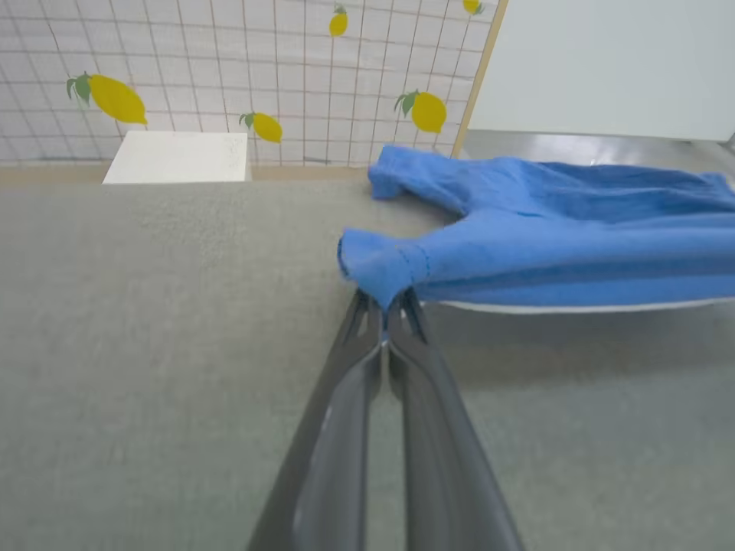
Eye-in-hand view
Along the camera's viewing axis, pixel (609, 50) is 0.93 metres out.
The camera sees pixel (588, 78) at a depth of 0.98 metres.
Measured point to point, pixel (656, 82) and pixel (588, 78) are 0.25 metres apart.
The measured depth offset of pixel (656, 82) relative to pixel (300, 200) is 0.75 metres.
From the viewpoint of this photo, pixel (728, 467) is 0.18 metres away.
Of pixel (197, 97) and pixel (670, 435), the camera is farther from pixel (197, 97).
